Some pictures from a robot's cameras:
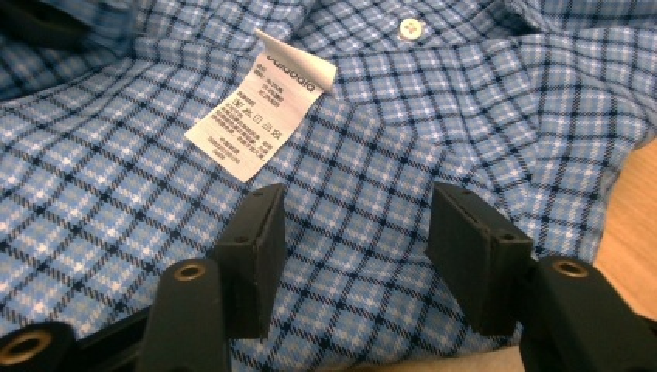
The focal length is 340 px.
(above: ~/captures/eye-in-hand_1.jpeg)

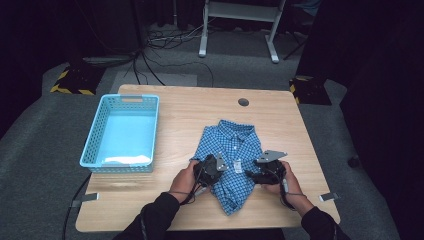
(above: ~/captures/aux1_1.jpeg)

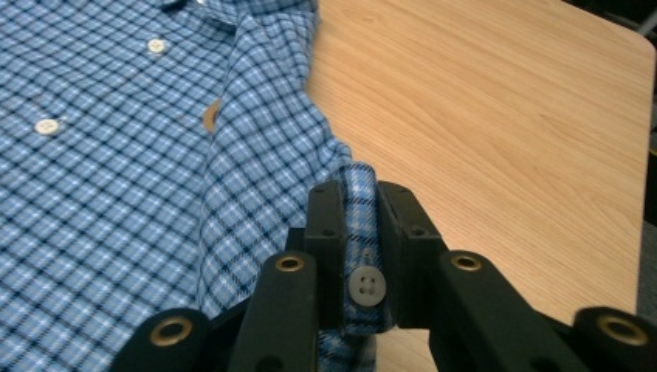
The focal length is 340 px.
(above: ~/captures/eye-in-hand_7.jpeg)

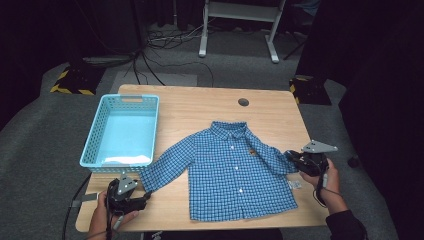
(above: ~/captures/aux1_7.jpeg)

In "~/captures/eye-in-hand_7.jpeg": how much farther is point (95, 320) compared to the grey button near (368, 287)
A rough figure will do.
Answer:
Estimated 55 mm.
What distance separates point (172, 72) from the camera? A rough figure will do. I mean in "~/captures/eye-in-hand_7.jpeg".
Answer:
Close to 219 mm.
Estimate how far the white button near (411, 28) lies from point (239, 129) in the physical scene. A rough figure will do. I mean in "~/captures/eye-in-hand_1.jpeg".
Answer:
Roughly 94 mm in a straight line.
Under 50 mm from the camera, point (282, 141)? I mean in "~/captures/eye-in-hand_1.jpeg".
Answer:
Nope
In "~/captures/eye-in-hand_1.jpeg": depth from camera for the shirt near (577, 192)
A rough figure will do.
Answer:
Roughly 124 mm.
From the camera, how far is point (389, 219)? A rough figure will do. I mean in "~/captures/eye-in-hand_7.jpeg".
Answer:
90 mm, roughly.
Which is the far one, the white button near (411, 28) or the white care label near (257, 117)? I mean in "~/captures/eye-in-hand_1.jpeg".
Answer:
Farther: the white button
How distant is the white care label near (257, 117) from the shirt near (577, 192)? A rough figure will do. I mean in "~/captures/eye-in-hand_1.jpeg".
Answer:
Close to 123 mm.
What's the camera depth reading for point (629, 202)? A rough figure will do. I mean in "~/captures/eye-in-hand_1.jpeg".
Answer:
The camera is 134 mm from point (629, 202).
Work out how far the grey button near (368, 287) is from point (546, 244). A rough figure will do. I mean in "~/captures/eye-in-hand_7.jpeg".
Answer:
The distance is about 161 mm.
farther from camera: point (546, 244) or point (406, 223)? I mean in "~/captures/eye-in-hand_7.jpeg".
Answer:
Point (546, 244) is the farther one.
